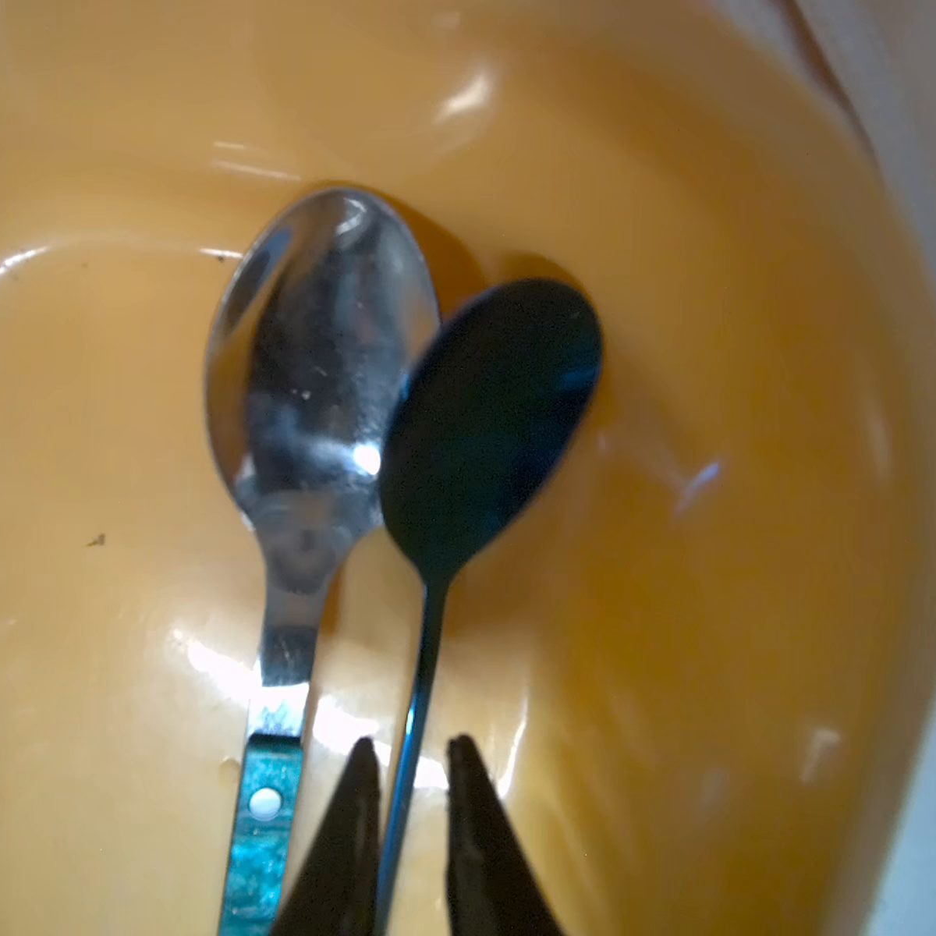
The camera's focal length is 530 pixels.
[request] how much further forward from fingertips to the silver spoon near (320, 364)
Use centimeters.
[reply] Looks like 2.0 cm.
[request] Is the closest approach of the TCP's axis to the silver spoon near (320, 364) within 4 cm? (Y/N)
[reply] N
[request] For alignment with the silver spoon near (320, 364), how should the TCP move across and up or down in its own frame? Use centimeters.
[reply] The gripper should go 1.4 cm left and 6.4 cm up.
